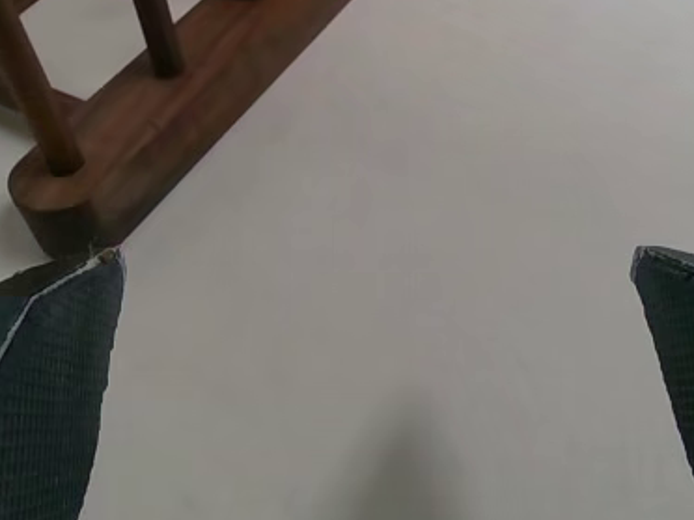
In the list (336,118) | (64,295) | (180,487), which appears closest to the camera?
(64,295)

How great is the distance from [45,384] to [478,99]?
0.144m

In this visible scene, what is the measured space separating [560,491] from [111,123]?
4.67 inches

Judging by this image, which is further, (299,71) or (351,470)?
(299,71)

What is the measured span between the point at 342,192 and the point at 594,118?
2.60 inches

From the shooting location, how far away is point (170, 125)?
0.544ft

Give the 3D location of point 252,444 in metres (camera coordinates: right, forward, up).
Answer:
(-0.017, 0.135, -0.033)

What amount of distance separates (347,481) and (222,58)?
0.342ft

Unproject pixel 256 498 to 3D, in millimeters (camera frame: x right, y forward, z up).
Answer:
(-16, 129, -41)

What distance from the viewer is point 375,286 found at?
0.156m

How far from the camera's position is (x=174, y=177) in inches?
6.90

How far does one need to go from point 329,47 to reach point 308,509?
0.131 m

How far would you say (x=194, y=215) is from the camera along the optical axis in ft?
0.565

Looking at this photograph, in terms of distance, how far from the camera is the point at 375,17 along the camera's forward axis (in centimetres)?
21.5

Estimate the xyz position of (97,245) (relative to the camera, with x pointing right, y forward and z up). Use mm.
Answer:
(-55, 162, 3)

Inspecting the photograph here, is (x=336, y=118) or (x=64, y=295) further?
(x=336, y=118)

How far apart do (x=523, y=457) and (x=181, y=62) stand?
0.379 ft

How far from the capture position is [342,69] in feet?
0.661

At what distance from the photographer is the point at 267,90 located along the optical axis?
0.198 meters

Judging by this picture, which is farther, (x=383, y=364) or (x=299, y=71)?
(x=299, y=71)

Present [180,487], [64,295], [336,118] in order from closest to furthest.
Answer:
[64,295] < [180,487] < [336,118]

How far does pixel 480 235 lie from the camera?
0.531 feet

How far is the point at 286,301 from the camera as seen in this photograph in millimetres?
155
